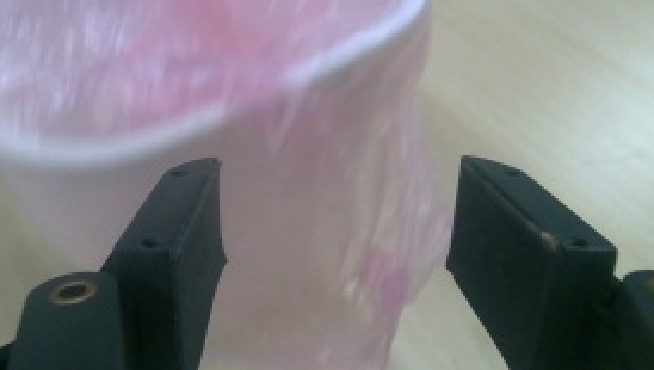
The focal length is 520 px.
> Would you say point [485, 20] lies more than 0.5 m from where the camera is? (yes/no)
no
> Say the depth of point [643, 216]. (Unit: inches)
approximately 11.8 in
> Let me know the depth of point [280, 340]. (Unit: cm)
approximately 23.4 cm
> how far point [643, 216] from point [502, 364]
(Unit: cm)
approximately 12.7 cm
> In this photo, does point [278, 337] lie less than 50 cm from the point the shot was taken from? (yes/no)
yes
